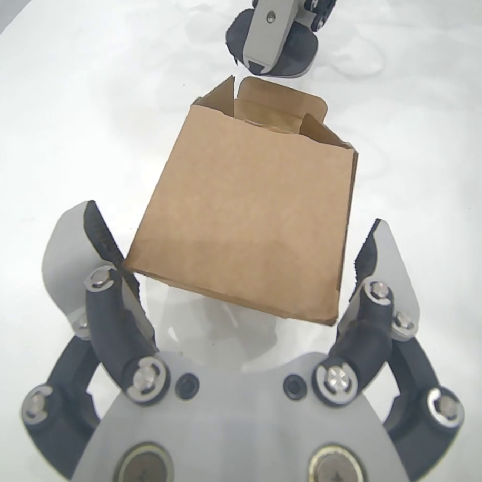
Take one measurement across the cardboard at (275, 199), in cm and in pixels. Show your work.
Physical span ≈ 8.1 cm
Opposite edges: (164, 167), (348, 220)
Span in the image = √((348 - 164)² + (220 - 167)²) = 191 px
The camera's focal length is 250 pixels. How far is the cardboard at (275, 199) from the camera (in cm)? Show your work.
Distance from the camera = focal length · physical span / span in the image = 250 · 8.1 / 191 = 10.6 cm
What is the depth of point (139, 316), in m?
0.08
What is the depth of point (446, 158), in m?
0.23
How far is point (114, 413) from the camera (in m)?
0.05
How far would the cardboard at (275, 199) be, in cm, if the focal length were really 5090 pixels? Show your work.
Distance from the camera = focal length · physical span / span in the image = 5090 · 8.1 / 191 = 215.9 cm
